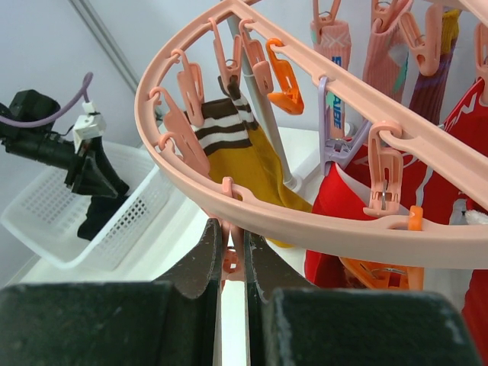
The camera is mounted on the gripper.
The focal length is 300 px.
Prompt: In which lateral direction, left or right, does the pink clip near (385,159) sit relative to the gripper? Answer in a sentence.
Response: For the pink clip near (385,159), it's right.

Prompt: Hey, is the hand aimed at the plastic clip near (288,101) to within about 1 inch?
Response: No.

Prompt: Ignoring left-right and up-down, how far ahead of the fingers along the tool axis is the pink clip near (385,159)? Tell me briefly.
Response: Roughly 1.0 inches ahead of the tips.

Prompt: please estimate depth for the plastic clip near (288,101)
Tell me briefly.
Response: Around 8.7 inches.

